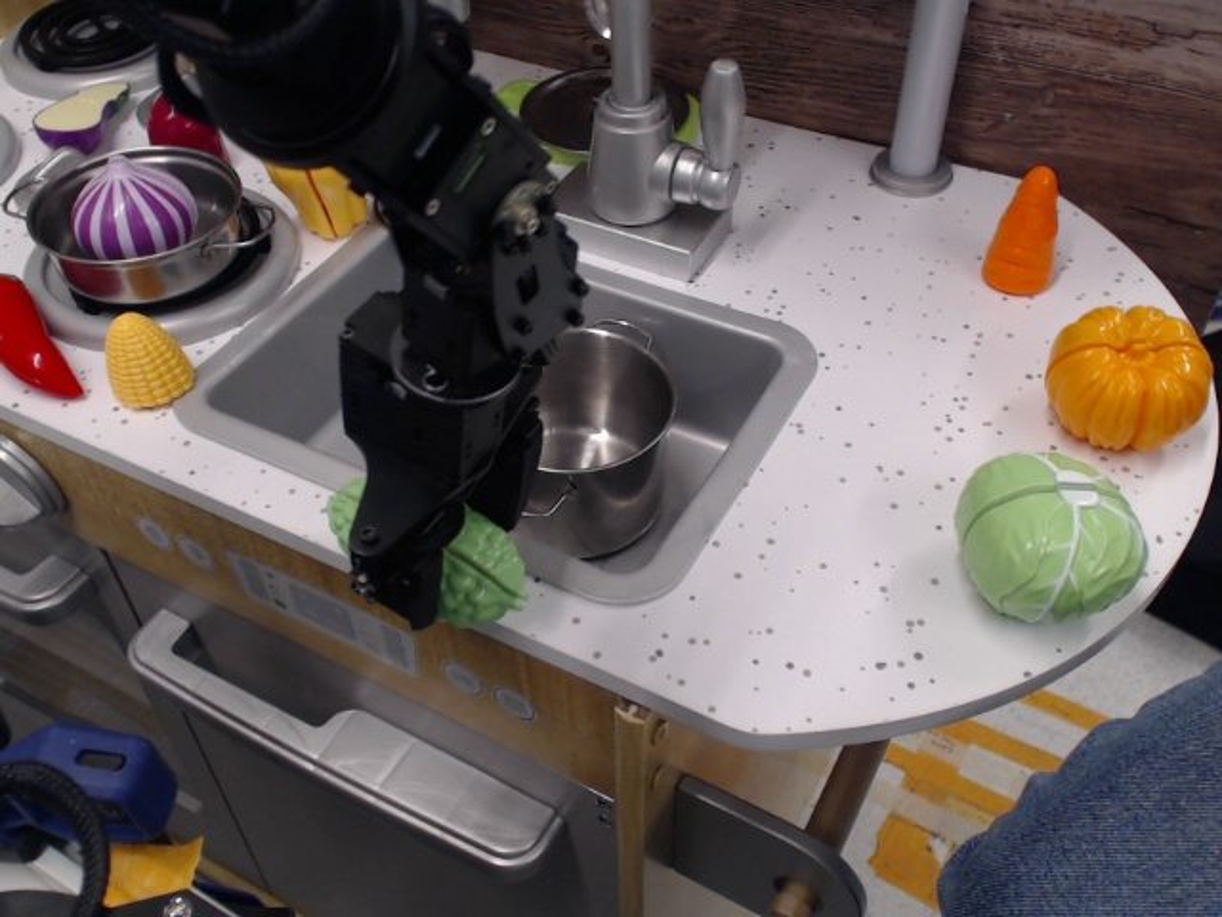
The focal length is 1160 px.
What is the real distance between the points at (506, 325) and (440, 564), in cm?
9.9
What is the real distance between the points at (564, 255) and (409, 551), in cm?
10.8
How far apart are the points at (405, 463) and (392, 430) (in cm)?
1.3
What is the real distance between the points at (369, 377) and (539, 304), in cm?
6.5
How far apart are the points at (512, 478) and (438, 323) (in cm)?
10.9
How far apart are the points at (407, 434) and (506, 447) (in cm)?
5.6
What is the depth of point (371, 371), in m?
0.356
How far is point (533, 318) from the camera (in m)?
0.331
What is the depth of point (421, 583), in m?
0.376
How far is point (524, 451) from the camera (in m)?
0.414
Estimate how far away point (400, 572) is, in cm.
37.5
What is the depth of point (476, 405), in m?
0.344
